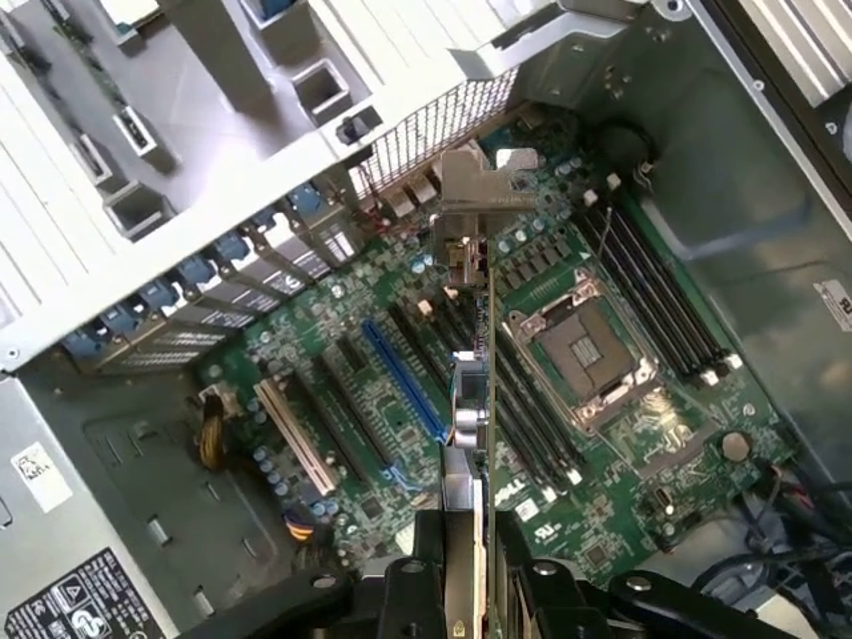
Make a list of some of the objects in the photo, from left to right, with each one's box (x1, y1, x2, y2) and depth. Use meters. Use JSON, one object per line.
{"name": "open metal computer case", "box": [0, 0, 852, 634], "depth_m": 0.231}
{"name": "green computer motherboard", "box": [198, 118, 793, 583], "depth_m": 0.355}

